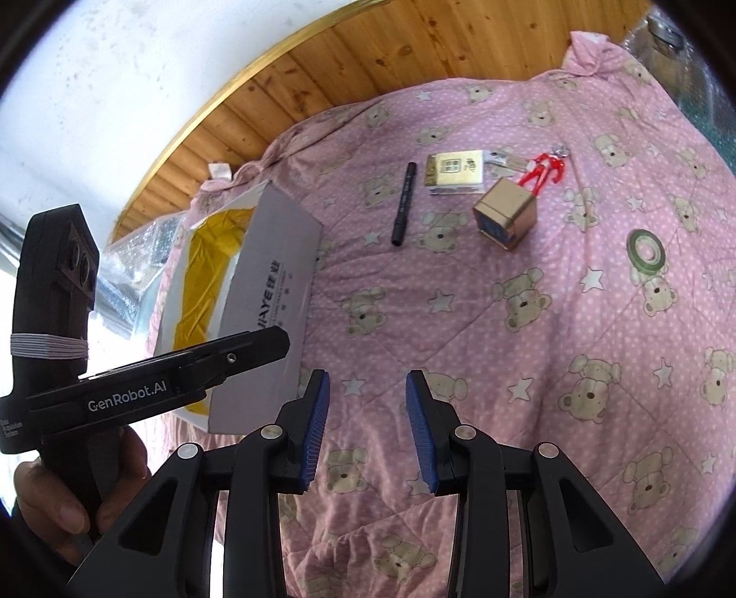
[request] Estimate the real-world distance between the spot at pixel (348, 231) and the spot at pixel (324, 357).
[reply] Roughly 17.7 cm in a straight line.
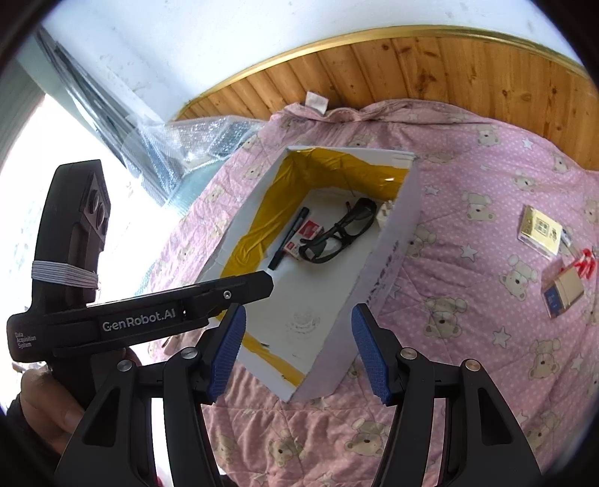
[request] Estimate the real-world distance between the spot at pixel (375, 306) and the spot at pixel (248, 387).
[reply] Roughly 24.1 cm in a straight line.
